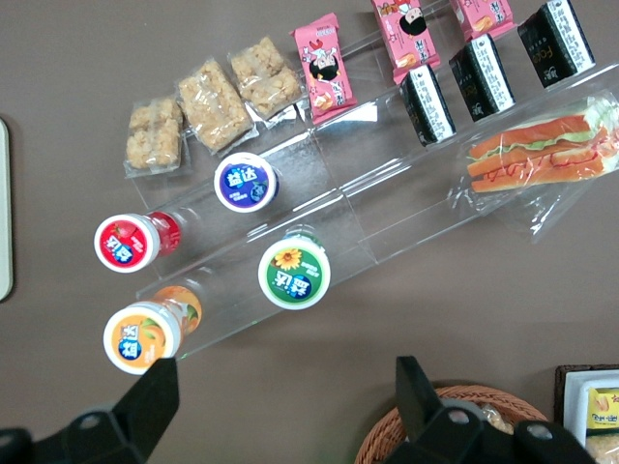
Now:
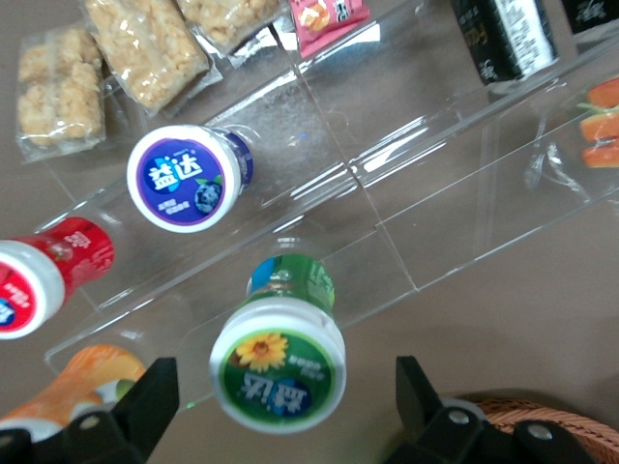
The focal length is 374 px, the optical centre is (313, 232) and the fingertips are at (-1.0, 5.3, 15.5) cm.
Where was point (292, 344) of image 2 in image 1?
[303, 255]
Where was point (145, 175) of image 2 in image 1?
[225, 177]
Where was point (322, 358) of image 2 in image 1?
[318, 264]
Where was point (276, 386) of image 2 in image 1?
[293, 279]
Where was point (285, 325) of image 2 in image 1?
[301, 245]
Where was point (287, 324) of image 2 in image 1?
[302, 244]
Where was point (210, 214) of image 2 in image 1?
[258, 202]
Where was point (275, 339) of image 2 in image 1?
[295, 252]
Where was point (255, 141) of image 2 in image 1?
[281, 172]
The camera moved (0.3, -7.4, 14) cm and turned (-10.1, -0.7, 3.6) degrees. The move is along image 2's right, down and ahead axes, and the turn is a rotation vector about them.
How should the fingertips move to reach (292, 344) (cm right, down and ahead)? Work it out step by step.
Match in image 1: (303, 255)
Lens distortion: small
Without the rotation = (303, 255) rotated by (10.1, 0.7, -3.6) degrees = (307, 189)
Parallax in y = 189 − 344 = -155 px
Pixels from centre = 189 − 232 = -43 px
Depth = (focal length × move down − pixels from centre × move ahead) / parallax = (374 × (-7.4) − (-43) × 14) / (-155) = (-2767.6 − (-602)) / (-155) = -2165.6 / (-155) = 14.0 cm
Right of the camera = (x − centre x) × depth / focal length = (292 − 313) × 14.0 / 374 = -0.8 cm
Down from the camera = (y − centre y) × depth / focal length = (344 − 232) × 14.0 / 374 = 4.2 cm
Offset = (right, down, depth) − fingertips = (-0.8, 4.2, 14.0) − (-1.0, 5.3, 15.5) = (0.2, -1.1, -1.5) cm
Would the fingertips close on that exact spot? maybe
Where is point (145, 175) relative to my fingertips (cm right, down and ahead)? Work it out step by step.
Match in image 1: (225, 177)
Lens distortion: small
Without the rotation = (225, 177) rotated by (10.1, 0.7, -3.6) degrees = (221, 113)
Parallax in x = 221 − 145 = 76 px
Pixels from centre = 221 − 313 = -92 px
Depth = (focal length × move right − pixels from centre × move ahead) / parallax = (374 × 0.3 − (-92) × 14) / 76 = (112.2 − (-1288)) / 76 = 1400.2 / 76 = 18.4 cm
Right of the camera = (x − centre x) × depth / focal length = (145 − 313) × 18.4 / 374 = -8.3 cm
Down from the camera = (y − centre y) × depth / focal length = (175 − 232) × 18.4 / 374 = -2.8 cm
Offset = (right, down, depth) − fingertips = (-8.3, -2.8, 18.4) − (-1.0, 5.3, 15.5) = (-7.3, -8.1, 2.9) cm
Would the fingertips close on that exact spot? no
